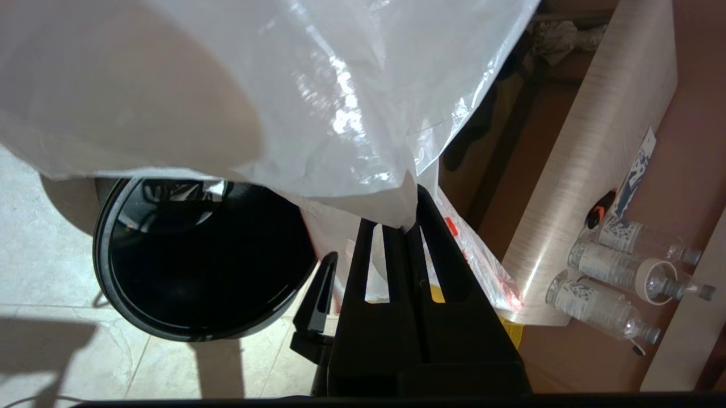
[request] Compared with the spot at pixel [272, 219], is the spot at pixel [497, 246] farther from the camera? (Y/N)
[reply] Y
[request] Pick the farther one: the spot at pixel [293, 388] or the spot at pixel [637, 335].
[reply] spot at pixel [293, 388]
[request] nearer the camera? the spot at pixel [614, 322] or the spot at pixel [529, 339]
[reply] spot at pixel [614, 322]
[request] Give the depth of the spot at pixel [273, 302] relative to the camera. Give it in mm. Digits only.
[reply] 478
